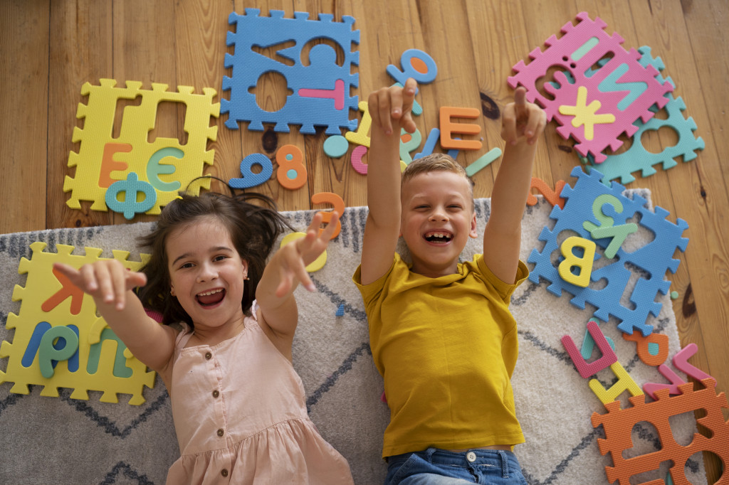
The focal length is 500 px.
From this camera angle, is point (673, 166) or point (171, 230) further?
point (673, 166)

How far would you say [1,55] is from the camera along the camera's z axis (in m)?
1.40

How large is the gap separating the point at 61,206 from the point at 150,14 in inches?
24.1

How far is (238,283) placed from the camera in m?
1.11

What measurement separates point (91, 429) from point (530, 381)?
1.08 metres

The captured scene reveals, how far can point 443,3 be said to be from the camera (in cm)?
156

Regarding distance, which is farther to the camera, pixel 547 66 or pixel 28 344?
pixel 547 66

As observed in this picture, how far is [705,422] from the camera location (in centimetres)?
127

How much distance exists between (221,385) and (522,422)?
74 cm

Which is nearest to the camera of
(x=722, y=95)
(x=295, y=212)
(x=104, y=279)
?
(x=104, y=279)

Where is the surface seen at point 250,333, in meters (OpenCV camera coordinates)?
(-0.26, 0.20, 1.12)

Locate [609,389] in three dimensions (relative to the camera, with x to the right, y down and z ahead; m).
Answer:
(0.63, 0.38, 1.28)

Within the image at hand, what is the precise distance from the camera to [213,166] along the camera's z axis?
1.36 metres

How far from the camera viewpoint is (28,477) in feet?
3.74

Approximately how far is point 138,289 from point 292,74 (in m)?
0.72

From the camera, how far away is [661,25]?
63.7 inches

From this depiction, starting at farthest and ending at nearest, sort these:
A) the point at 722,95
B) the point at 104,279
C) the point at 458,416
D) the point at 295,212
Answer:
the point at 722,95
the point at 295,212
the point at 458,416
the point at 104,279

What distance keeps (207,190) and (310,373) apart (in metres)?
0.55

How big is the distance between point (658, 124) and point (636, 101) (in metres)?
0.10

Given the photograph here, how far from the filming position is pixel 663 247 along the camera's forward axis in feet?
4.59

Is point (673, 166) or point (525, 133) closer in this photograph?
point (525, 133)

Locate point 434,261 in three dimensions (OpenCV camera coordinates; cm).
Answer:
(16, 4, 115)

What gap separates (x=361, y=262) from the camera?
4.01 feet
